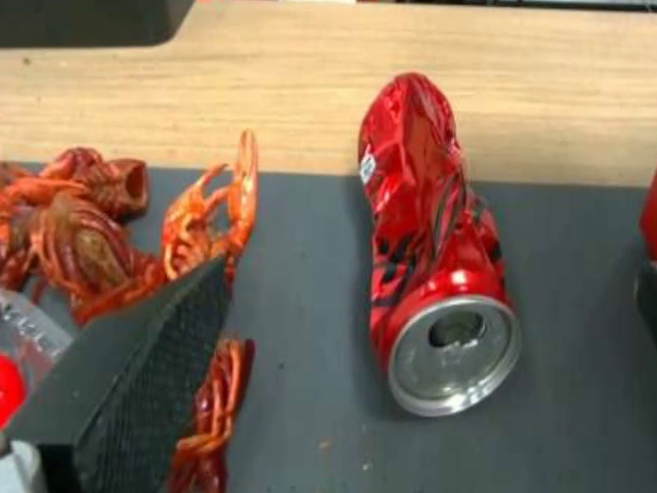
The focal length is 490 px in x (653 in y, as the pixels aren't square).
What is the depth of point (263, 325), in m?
0.242
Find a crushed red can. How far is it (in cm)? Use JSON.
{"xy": [443, 319], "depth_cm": 19.1}
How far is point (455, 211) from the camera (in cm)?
20.3
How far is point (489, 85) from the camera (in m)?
0.404
